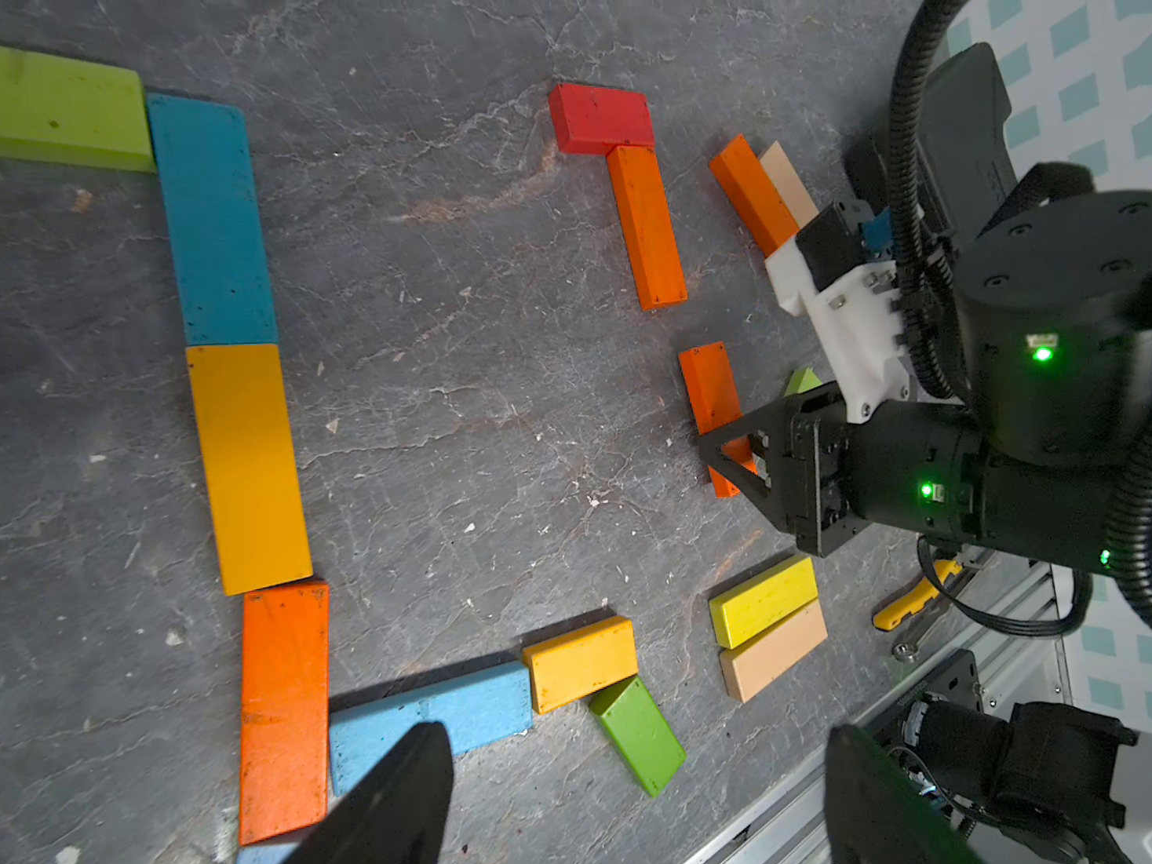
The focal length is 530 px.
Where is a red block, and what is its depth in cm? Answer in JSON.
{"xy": [600, 118], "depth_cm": 30.4}
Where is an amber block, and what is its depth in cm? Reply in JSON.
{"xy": [578, 664], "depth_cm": 27.4}
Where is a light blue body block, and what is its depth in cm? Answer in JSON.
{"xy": [476, 705], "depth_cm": 24.6}
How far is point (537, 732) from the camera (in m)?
0.275
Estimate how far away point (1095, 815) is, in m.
0.323
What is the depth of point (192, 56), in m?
0.215
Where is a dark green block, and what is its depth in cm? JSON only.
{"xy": [639, 734], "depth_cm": 29.1}
